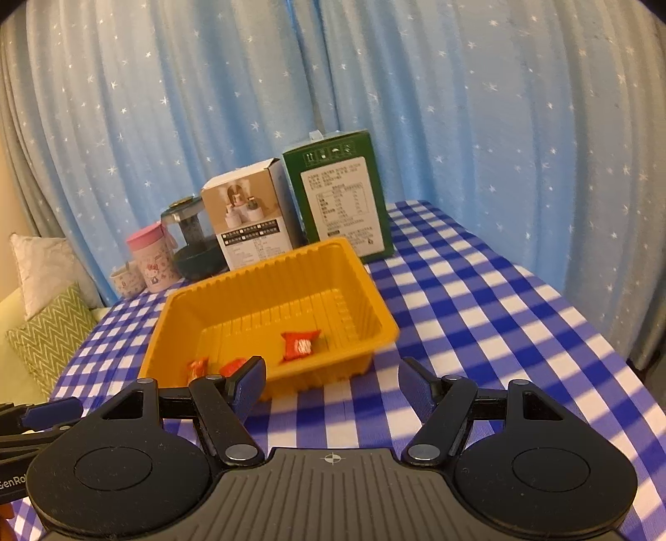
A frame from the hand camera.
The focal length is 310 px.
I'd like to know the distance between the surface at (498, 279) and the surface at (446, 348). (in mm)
139
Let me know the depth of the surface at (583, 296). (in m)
0.784
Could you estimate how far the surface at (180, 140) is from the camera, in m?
0.741
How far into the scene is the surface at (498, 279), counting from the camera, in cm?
36.9
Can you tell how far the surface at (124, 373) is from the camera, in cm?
39.0
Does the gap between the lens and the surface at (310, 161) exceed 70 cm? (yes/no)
No.
